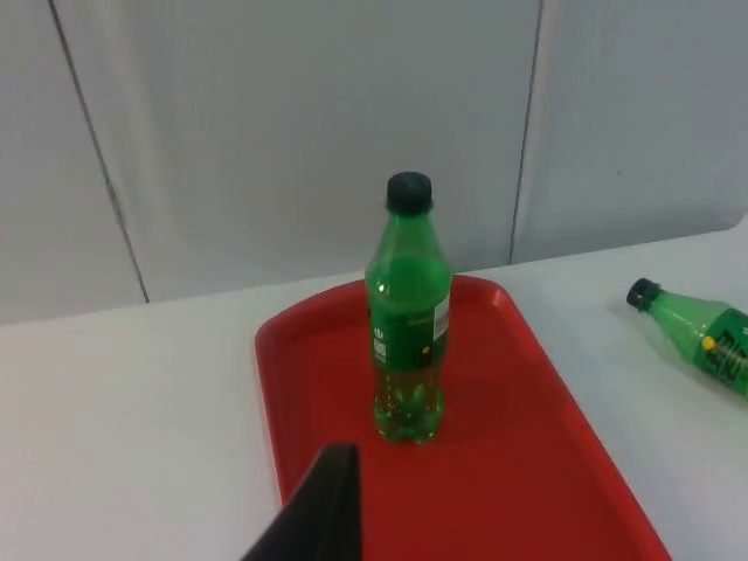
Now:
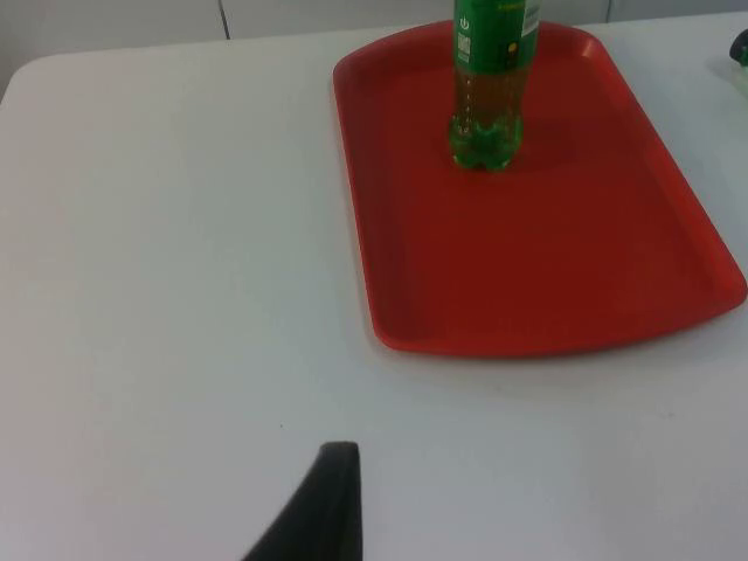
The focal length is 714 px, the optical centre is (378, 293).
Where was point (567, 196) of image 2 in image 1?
[494, 469]
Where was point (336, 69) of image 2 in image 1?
[257, 338]
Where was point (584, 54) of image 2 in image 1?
[494, 303]
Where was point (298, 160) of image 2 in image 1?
[223, 445]
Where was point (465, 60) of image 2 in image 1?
[382, 360]
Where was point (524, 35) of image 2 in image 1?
[436, 338]
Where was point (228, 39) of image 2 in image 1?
[146, 301]
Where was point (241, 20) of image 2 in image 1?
[160, 287]
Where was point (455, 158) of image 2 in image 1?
[381, 432]
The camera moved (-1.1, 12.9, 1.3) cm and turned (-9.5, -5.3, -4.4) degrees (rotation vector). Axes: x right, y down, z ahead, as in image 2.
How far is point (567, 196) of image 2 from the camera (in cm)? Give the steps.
Same point in image 1: (494, 469)
Lens distortion: small
Corrected for the turn = (494, 469) rotated by (9.5, 5.3, 4.4) degrees = (550, 360)
Parallax in y = 360 - 196 = 164 px
Pixels from centre = 360 - 293 = 67 px
Depth = (focal length × move down - pixels from centre × move ahead) / parallax = (714 × 12.9 - 67 × 1.3) / 164 = (9210.6 - 87.1) / 164 = 9123.5 / 164 = 55.6 cm
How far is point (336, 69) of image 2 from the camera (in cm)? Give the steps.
Same point in image 1: (257, 338)
Lens distortion: small
Corrected for the turn = (257, 338) rotated by (9.5, 5.3, 4.4) degrees = (325, 213)
Parallax in y = 213 - 69 = 144 px
Pixels from centre = 213 - 293 = -80 px
Depth = (focal length × move down - pixels from centre × move ahead) / parallax = (714 × 12.9 - (-80) × 1.3) / 144 = (9210.6 - (-104)) / 144 = 9314.6 / 144 = 64.7 cm
